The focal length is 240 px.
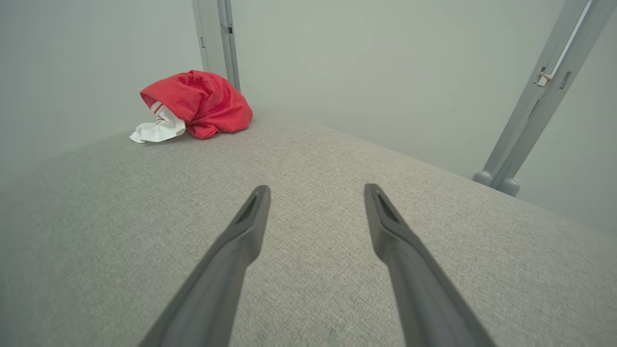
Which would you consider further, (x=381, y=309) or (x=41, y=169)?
(x=41, y=169)

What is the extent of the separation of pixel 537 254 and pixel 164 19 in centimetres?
98.9

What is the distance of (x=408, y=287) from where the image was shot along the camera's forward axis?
6.6 centimetres

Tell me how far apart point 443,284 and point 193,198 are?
0.909 feet

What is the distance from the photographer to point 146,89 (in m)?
0.350

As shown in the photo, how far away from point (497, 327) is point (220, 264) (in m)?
0.203

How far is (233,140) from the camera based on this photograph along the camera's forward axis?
388 mm

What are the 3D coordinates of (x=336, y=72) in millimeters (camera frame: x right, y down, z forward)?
(87, -296, 700)

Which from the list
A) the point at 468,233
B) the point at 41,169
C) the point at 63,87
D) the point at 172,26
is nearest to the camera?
the point at 468,233

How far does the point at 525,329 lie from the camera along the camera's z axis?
161mm

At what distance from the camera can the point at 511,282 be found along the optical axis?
19.1cm

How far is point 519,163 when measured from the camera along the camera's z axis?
51.3cm

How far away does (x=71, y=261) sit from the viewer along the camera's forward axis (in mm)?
213

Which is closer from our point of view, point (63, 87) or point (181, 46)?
point (63, 87)

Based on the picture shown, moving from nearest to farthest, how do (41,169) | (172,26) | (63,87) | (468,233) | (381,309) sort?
1. (381,309)
2. (468,233)
3. (41,169)
4. (63,87)
5. (172,26)

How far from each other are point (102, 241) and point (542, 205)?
78.7 cm

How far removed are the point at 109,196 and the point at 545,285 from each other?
1.501 feet

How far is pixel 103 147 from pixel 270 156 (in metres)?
0.277

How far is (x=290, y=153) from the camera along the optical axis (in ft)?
1.157

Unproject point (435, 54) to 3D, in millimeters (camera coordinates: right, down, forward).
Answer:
(296, -273, 539)

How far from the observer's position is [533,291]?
0.184 meters

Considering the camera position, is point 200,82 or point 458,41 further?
point 458,41

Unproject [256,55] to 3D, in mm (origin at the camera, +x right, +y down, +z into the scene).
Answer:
(-185, -426, 856)
